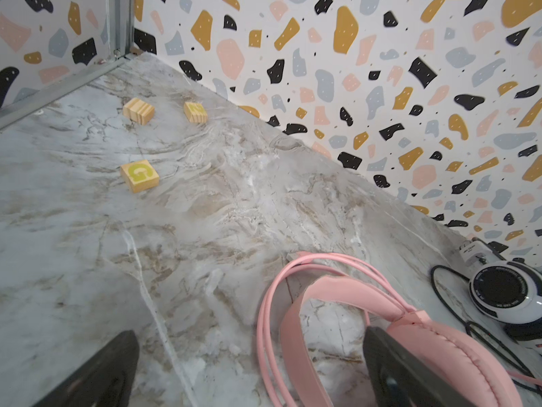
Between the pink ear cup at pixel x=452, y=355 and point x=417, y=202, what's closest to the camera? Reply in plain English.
The pink ear cup at pixel x=452, y=355 is the nearer one.
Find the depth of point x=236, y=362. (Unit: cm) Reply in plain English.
Roughly 19.4 cm.
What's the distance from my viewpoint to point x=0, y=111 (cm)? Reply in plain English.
About 27.1 cm from the camera.
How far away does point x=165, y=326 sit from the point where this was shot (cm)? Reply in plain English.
Roughly 18.3 cm from the viewpoint.
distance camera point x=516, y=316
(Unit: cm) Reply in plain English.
Looks like 39.4 cm.
